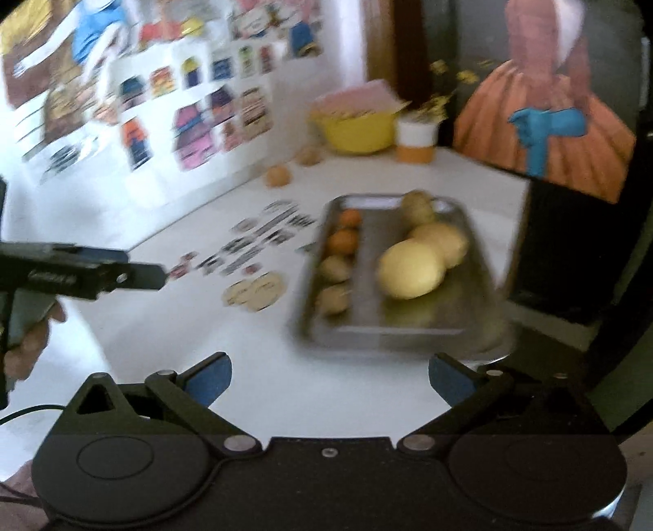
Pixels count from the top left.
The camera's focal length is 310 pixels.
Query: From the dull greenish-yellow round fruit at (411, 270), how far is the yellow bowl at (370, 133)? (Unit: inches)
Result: 16.2 inches.
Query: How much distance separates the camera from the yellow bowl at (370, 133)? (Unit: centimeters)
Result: 56.6 centimeters.
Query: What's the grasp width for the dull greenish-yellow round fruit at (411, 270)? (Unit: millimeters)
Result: 65 millimeters.
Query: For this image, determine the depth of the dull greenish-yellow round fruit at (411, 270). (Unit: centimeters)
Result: 27.4 centimeters.
